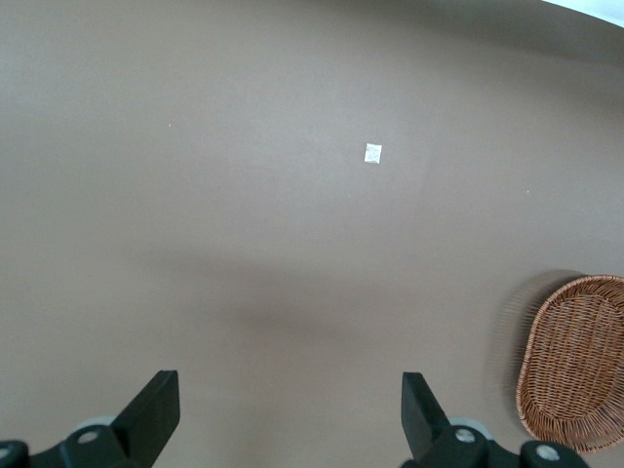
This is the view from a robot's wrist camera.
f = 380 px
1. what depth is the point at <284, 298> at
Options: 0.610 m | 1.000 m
0.610 m
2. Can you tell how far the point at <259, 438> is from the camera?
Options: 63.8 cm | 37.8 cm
63.8 cm
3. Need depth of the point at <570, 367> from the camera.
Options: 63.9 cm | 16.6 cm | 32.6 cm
63.9 cm
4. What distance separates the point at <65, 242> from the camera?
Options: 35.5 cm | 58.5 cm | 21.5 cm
58.5 cm
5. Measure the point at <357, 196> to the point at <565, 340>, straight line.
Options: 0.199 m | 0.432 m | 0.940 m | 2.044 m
0.432 m
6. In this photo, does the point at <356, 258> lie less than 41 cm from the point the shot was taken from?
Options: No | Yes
No
